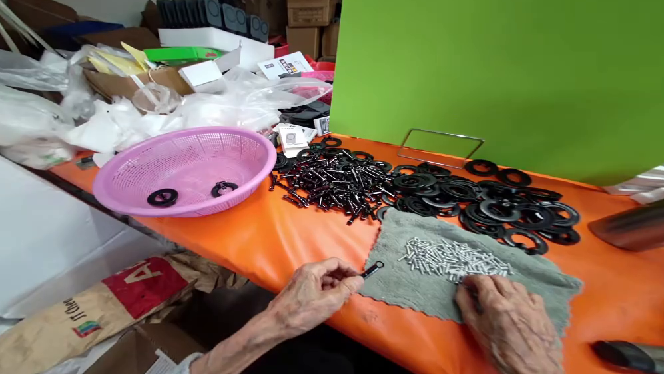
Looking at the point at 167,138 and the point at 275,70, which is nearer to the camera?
the point at 167,138

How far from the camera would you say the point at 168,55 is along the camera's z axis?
55.3 centimetres

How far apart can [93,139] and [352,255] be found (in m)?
0.770

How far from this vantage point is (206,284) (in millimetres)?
596

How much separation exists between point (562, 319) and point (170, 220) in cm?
61.2

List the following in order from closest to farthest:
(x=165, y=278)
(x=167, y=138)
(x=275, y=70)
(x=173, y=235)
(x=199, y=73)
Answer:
1. (x=173, y=235)
2. (x=167, y=138)
3. (x=199, y=73)
4. (x=165, y=278)
5. (x=275, y=70)

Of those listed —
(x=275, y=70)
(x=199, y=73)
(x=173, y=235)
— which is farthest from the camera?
(x=275, y=70)

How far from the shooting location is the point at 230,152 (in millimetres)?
506

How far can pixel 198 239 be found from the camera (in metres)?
0.334

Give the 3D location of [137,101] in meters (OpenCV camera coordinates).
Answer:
(-0.522, -0.305, 0.472)

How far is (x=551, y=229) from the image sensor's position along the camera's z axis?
1.391 feet

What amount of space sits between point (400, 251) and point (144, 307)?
66.9 centimetres

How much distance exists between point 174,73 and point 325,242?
0.725m

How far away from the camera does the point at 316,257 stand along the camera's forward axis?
330 mm

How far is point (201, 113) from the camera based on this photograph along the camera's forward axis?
1.630ft

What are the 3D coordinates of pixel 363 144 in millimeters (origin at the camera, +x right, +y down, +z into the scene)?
(82, -151, 602)

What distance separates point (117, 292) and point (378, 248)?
2.231 ft

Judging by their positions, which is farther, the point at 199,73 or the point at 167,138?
the point at 199,73

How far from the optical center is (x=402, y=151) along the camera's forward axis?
1.944 feet

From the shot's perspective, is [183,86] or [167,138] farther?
[183,86]

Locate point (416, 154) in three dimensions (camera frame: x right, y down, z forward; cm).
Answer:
(20.8, -10.9, 58.5)

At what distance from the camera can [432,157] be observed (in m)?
0.576

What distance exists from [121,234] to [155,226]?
396mm
